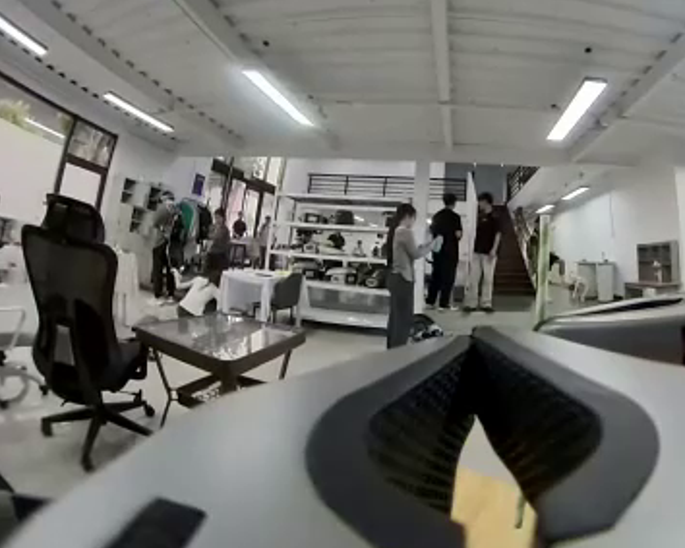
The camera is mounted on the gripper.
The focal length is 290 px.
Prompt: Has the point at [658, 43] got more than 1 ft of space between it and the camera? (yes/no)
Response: yes

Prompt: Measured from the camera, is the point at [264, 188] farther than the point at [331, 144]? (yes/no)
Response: yes

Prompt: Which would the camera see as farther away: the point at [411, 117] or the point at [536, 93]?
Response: the point at [411, 117]

